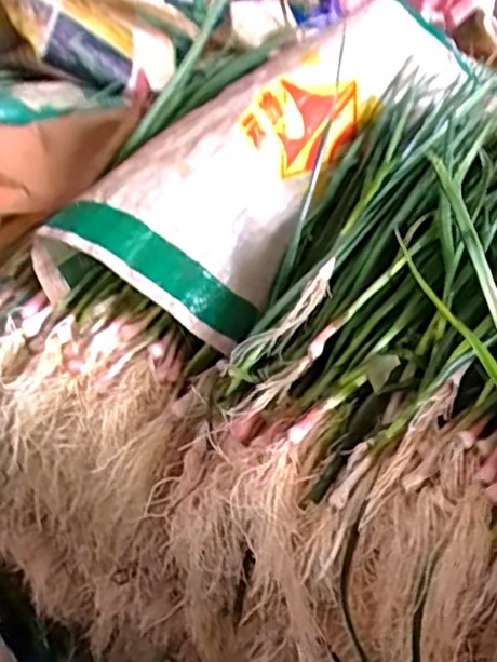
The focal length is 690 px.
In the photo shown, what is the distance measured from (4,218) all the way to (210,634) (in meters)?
0.460

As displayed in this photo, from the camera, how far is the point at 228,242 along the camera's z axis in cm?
59.8

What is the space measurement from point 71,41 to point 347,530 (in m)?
0.806

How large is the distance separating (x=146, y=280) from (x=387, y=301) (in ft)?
0.634

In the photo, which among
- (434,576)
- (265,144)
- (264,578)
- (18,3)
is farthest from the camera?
(18,3)

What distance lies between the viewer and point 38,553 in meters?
0.818

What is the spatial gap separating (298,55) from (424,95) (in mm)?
129

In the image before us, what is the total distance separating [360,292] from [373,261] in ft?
0.100

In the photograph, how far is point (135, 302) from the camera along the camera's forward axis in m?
0.621

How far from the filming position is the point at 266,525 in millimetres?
429

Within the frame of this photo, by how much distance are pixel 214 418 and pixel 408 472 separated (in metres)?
0.157

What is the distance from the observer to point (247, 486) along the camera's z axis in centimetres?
43.7

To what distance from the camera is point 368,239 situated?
0.549 m

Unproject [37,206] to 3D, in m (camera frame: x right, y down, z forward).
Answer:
(-0.216, -0.126, 0.724)

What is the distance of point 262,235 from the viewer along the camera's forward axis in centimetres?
61.1

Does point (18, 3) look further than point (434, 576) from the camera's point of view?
Yes

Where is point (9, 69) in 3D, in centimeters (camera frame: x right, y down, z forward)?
(-35.0, -38.1, 105.1)

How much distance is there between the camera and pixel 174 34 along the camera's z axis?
110.9 cm

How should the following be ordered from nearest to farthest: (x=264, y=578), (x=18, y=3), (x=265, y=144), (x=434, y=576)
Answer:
(x=434, y=576) → (x=264, y=578) → (x=265, y=144) → (x=18, y=3)

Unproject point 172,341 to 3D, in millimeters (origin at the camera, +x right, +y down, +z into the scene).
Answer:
(-66, 10, 602)

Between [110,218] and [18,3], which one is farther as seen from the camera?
[18,3]

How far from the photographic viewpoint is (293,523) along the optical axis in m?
0.421
